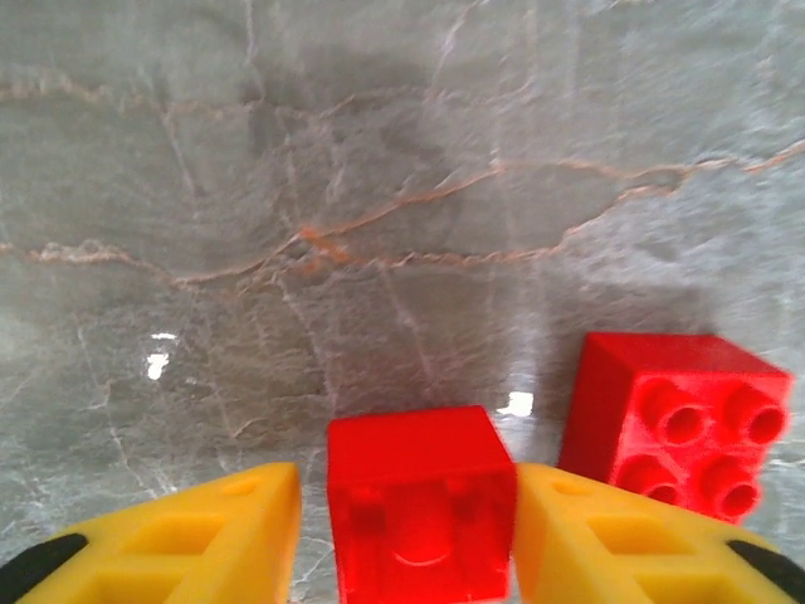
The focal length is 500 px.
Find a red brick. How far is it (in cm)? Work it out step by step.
Position in the image: (421, 502)
Edges: (330, 505), (515, 505)
Span in pixels = 515 − 330 = 185 px
Physical span ≈ 3.2 cm
Distance from the camera = focal length × physical span ÷ span in pixels = 500 × 3.2 ÷ 185 = 8.6 cm
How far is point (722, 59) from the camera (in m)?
0.089
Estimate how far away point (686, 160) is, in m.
0.094
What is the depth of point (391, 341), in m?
0.099
